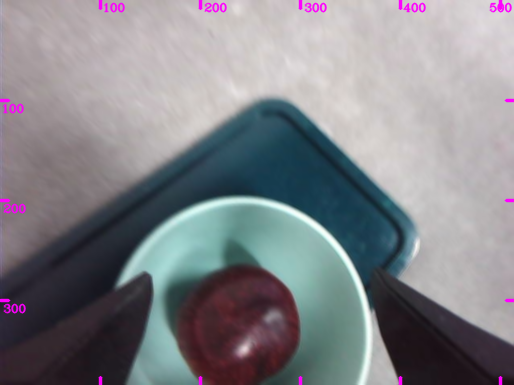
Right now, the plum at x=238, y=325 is 56 mm from the gripper tips.
